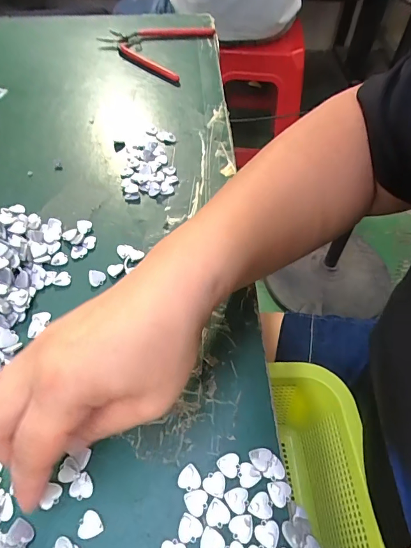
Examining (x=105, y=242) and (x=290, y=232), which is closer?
(x=290, y=232)

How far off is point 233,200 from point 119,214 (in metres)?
0.131

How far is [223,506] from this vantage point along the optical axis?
20.1 cm

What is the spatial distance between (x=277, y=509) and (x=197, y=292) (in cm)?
12.2

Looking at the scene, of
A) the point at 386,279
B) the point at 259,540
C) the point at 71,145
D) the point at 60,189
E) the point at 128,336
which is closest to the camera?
the point at 128,336

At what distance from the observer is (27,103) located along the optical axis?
0.414m

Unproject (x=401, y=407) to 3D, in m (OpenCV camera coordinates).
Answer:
(0.090, 0.061, 0.176)

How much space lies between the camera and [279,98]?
120.3 cm

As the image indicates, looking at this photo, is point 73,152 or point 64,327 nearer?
point 64,327

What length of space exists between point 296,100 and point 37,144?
1.042 meters

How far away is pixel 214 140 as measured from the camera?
0.383 m

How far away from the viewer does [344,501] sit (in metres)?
0.280

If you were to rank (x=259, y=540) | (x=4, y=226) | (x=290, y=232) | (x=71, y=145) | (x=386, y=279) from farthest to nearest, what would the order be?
(x=386, y=279) > (x=71, y=145) > (x=4, y=226) > (x=290, y=232) > (x=259, y=540)

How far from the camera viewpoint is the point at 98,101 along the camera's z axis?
421mm

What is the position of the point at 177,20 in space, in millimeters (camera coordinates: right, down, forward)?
(-39, -349, 532)

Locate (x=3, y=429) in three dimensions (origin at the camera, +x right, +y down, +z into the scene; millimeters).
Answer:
(-92, 71, 175)

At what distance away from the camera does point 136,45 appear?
488 millimetres

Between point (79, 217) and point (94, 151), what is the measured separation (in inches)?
3.49

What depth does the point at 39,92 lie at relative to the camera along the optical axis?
42.8cm

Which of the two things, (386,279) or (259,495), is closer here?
(259,495)

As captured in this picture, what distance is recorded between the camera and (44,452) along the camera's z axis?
0.165 m

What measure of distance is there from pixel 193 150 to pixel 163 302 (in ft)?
0.802

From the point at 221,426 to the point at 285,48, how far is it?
3.532 feet
